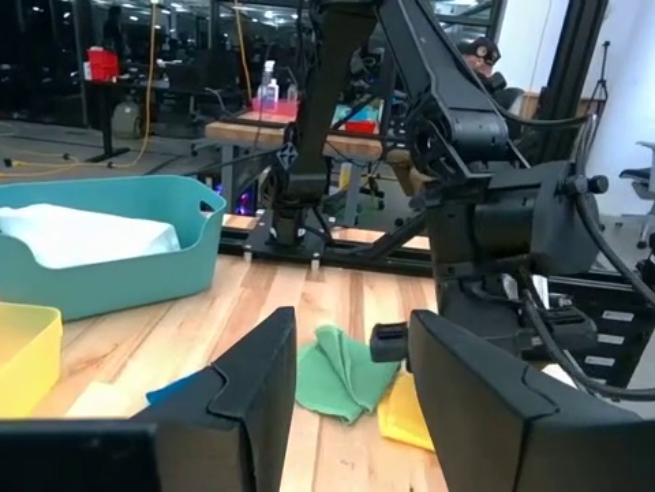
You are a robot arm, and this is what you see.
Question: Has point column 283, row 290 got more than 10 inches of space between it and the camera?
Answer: Yep

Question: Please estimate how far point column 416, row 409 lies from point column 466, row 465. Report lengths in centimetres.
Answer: 35.6

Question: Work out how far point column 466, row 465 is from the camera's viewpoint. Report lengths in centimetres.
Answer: 7.6

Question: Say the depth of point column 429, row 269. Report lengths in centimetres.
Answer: 70.4

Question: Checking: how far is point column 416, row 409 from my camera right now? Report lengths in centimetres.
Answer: 40.9

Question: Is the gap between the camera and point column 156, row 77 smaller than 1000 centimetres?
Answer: Yep

